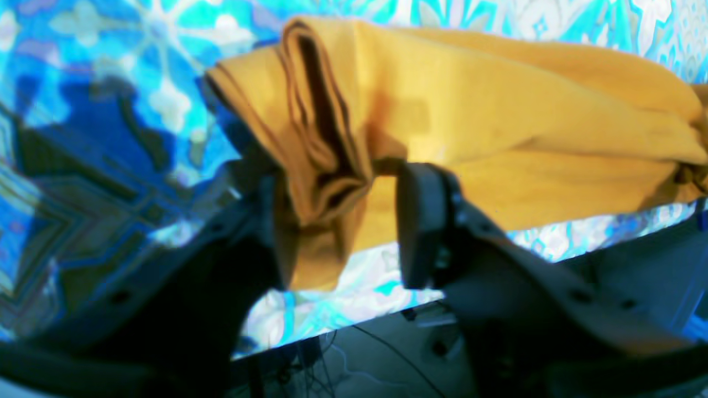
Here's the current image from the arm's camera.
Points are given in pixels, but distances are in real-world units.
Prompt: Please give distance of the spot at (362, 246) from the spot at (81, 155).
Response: 115mm

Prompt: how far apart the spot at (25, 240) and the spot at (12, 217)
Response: 9mm

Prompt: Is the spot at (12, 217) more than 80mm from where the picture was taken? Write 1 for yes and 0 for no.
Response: 1

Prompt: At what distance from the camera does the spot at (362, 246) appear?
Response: 145mm

